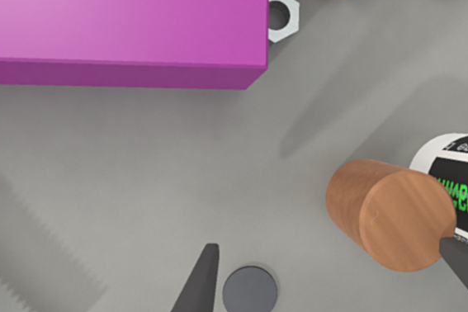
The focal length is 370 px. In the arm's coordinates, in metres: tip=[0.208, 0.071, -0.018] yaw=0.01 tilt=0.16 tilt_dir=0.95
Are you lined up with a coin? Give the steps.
Coin: at (249, 294)
Spot straight below the gripper: (303, 218)
Error right in the picture ≈ -0.024 m
Error up in the picture ≈ -0.031 m
Picture right, in the arm's axes = (cos(yaw), sin(yaw)) = (cos(0.01), sin(0.01)) = (1.000, 0.010)
Picture up, in the arm's axes = (-sin(yaw), cos(yaw)) = (-0.010, 1.000)
Move = error right × picture right + error up × picture up = -0.024 × (1.000, 0.010) + (-0.031) × (-0.010, 1.000) = (-0.024, -0.031) m
Target = tip + move = (0.208, 0.071) + (-0.024, -0.031) = (0.184, 0.040) m
Length of the move = √((-0.024)² + (-0.031)²) = 0.039 m
Lined up (within 0.02 m)? 0.039 ≥ 0.02, so no
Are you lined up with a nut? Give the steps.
Nut: at (288, 13)
Spot straight below the gripper: (303, 218)
Error right in the picture ≈ -0.005 m
Error up in the picture ≈ 0.089 m
Picture right, in the arm's axes = (cos(yaw), sin(yaw)) = (cos(0.01), sin(0.01)) = (1.000, 0.010)
Picture up, in the arm's axes = (-sin(yaw), cos(yaw)) = (-0.010, 1.000)
Move = error right × picture right + error up × picture up = -0.005 × (1.000, 0.010) + 0.089 × (-0.010, 1.000) = (-0.006, 0.089) m
Target = tip + move = (0.208, 0.071) + (-0.006, 0.089) = (0.202, 0.160) m
Length of the move = √((-0.006)² + 0.089²) = 0.089 m
Lined up (within 0.02 m)? 0.089 ≥ 0.02, so no
